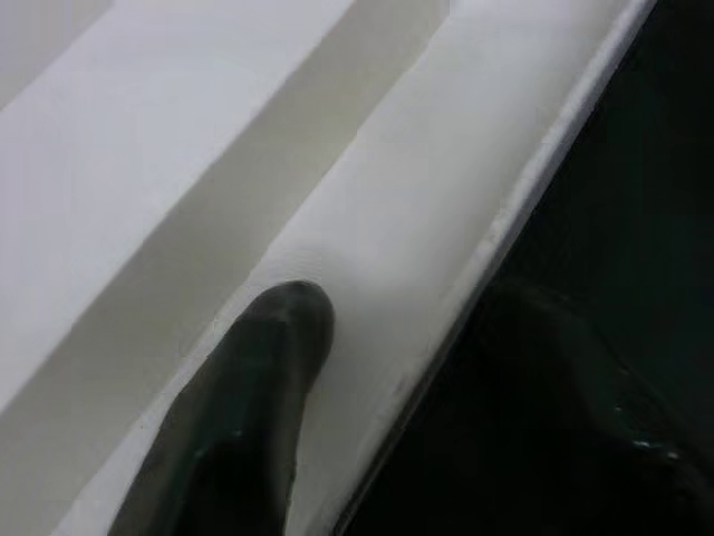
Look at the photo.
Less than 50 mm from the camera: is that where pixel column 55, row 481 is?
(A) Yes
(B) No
B
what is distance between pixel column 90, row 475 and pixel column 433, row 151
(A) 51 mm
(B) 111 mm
B
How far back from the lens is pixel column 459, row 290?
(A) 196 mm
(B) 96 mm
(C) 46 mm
B
